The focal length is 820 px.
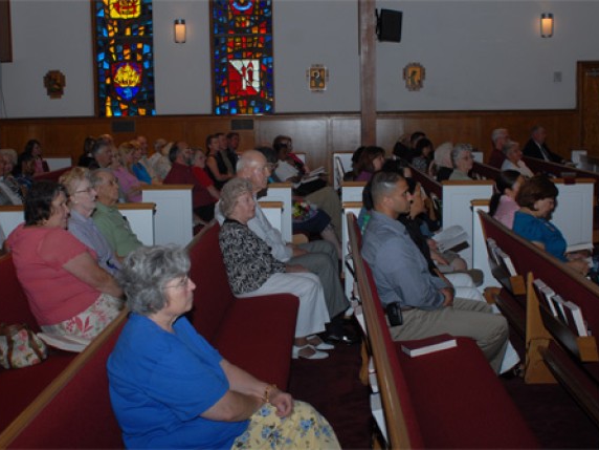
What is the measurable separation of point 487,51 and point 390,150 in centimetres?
233

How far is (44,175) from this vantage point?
8053mm

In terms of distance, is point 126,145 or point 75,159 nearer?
point 126,145

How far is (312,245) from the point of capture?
6092mm

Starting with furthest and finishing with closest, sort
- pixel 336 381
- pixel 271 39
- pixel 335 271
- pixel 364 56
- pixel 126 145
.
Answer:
pixel 271 39 → pixel 364 56 → pixel 126 145 → pixel 335 271 → pixel 336 381

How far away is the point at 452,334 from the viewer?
3.89 m

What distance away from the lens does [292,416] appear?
2.75 m

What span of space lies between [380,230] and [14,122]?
1171 centimetres

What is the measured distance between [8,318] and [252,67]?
1109 centimetres

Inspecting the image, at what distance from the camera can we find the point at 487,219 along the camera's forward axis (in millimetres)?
5223

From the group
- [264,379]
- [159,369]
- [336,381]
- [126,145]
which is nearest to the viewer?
[159,369]

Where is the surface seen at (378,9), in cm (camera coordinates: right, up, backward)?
(133, 362, -1392)

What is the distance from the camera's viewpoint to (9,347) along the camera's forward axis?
341cm

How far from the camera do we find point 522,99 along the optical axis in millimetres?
14206

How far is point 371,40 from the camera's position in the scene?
1128 centimetres

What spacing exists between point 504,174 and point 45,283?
3.12 m

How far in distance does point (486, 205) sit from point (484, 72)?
8.66m

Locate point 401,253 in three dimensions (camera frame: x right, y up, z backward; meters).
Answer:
(0.48, -0.13, -3.89)

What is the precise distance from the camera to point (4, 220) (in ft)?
19.6

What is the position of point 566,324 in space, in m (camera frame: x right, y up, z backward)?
(1.11, -0.41, -3.45)

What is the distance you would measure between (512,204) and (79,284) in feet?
9.76

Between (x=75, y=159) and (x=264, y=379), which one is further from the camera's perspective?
(x=75, y=159)

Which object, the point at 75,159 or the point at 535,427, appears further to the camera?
the point at 75,159
